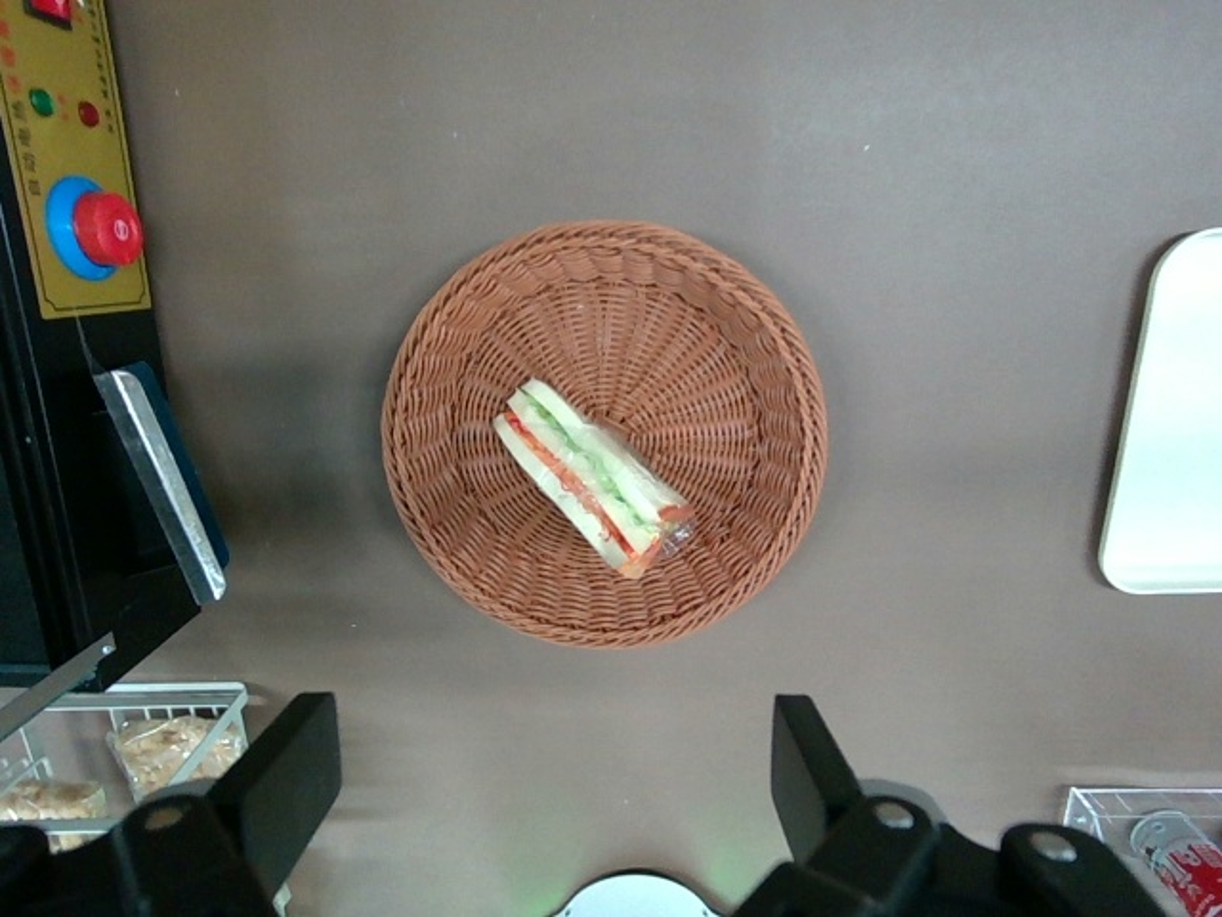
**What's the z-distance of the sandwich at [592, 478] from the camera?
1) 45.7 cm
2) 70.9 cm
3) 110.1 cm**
1) 45.7 cm

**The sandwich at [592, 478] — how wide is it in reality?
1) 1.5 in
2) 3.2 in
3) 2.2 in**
3) 2.2 in

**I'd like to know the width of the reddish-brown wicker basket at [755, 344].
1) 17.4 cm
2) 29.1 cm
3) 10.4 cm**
2) 29.1 cm

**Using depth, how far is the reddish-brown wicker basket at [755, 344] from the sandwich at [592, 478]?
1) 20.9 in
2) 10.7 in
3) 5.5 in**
3) 5.5 in

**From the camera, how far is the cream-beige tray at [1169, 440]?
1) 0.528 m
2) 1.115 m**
1) 0.528 m

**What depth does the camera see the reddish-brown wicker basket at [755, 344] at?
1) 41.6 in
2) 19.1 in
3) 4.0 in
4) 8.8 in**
2) 19.1 in

